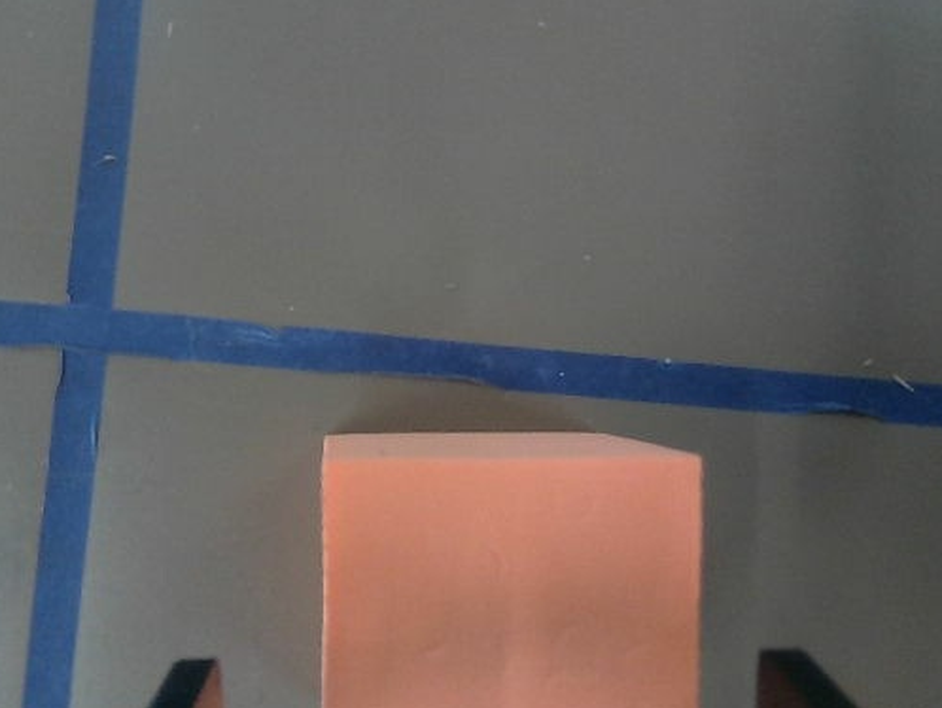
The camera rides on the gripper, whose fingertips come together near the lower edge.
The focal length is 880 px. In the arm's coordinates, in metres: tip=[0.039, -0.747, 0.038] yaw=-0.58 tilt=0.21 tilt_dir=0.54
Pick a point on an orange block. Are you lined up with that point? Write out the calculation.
Orange block: pixel (513, 602)
Going straight down, the gripper lands at: (483, 675)
Offset right in the image: about 0.001 m
Offset up in the image: about 0.017 m
Image right, in the arm's axes = (cos(yaw), sin(yaw)) = (cos(-0.58), sin(-0.58)) = (0.836, -0.548)
Image up, in the arm's axes = (-sin(yaw), cos(yaw)) = (0.548, 0.836)
Move = offset right * image right + offset up * image up = 0.001 * (0.836, -0.548) + 0.017 * (0.548, 0.836) = (0.010, 0.014) m
Goal = tip + move = (0.039, -0.747) + (0.010, 0.014) = (0.049, -0.733) m
Distance to move = sqrt(0.010^2 + 0.014^2) = 0.017 m
Lined up (within 0.02 m)? 0.017 < 0.02, so yes
